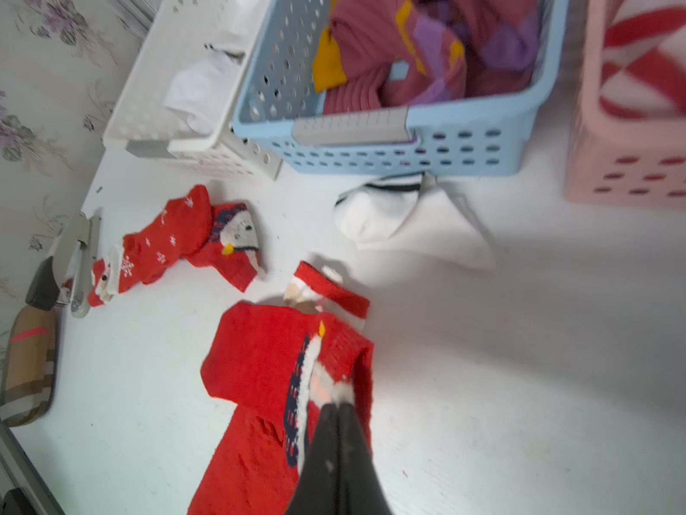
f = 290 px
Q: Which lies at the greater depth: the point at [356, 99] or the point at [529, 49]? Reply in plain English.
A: I'd go with the point at [356, 99].
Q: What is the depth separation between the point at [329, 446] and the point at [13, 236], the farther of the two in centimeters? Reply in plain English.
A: by 40.0 centimeters
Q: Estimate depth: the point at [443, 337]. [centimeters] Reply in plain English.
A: Its depth is about 20.1 centimeters.
